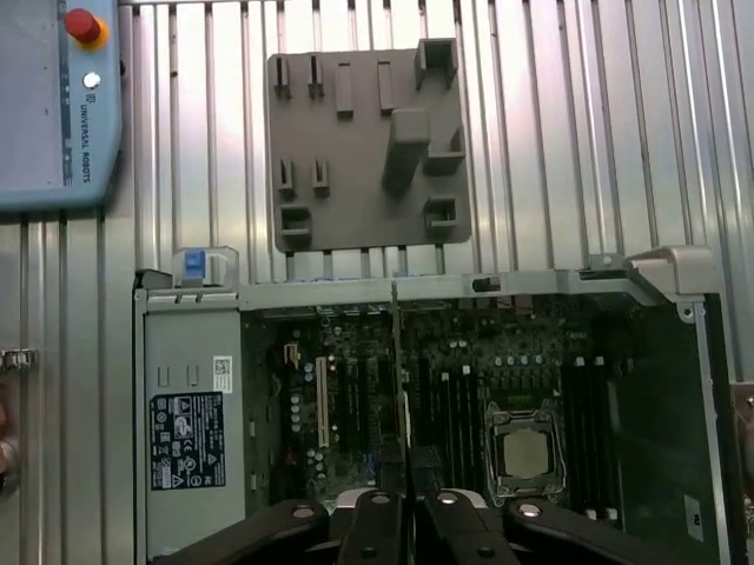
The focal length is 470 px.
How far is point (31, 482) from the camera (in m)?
0.466
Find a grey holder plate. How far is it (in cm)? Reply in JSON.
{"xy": [368, 147], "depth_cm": 50.0}
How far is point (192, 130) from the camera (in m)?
0.504
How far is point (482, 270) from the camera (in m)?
0.498
